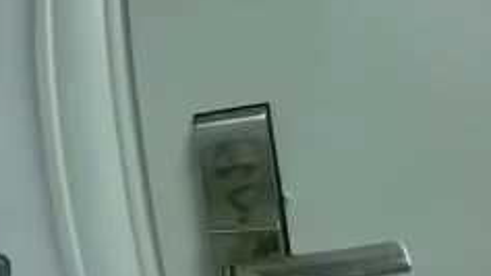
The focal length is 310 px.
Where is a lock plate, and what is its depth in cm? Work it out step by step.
Location: (237, 185)
Opposite edges: (201, 197), (281, 185)
Span in pixels = √((281 - 201)² + (197 - 185)²) = 81 px
Actual span ≈ 6.8 cm
Depth = focal length × actual span / span in pixels = 310 × 6.8 / 81 = 26.0 cm
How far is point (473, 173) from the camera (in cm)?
21.1
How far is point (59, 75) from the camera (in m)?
0.30
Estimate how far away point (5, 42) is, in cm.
34.3
